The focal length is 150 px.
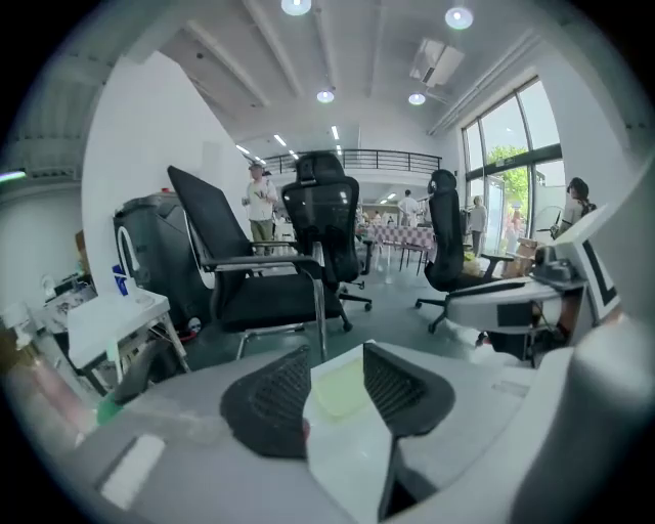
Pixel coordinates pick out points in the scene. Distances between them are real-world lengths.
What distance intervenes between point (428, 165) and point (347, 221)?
19.687ft

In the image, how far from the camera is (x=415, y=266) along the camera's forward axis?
258.2cm

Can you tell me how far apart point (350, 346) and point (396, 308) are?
636 mm

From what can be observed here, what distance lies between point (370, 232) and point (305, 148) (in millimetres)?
5715

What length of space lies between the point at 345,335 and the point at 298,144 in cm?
718.7

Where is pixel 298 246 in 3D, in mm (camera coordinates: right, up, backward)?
(-206, 126, -924)

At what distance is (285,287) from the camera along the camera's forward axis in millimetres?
735

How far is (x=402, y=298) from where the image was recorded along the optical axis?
1490mm

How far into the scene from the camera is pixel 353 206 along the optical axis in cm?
80.0

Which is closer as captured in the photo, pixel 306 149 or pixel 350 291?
pixel 350 291

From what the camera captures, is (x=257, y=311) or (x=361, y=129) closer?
(x=257, y=311)

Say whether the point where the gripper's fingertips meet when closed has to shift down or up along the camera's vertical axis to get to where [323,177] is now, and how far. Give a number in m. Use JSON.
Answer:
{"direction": "up", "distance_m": 0.527}

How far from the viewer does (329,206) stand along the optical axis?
816 mm

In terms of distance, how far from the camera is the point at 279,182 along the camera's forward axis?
16.568ft

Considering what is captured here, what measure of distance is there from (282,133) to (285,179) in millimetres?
2225

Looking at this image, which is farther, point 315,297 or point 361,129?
point 361,129

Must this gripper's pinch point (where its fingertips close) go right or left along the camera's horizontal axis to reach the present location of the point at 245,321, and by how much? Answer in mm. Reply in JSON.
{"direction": "left", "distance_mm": 306}

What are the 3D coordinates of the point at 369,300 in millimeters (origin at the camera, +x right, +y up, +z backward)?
(331, -295, -1309)

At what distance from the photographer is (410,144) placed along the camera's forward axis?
431.5cm

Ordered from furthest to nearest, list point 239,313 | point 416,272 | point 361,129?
1. point 361,129
2. point 416,272
3. point 239,313

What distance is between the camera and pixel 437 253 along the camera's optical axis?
0.966 metres

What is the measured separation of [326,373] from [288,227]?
11.650ft

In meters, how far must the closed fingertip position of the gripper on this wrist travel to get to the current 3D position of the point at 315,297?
0.397

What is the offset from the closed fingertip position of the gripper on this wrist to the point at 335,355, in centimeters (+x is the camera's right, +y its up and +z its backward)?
(1.0, -47.3, -72.8)

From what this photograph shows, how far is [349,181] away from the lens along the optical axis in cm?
73.5

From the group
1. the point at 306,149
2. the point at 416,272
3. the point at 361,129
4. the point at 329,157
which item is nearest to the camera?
the point at 329,157

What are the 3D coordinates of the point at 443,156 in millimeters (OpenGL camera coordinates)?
(3995, 3975, -4098)
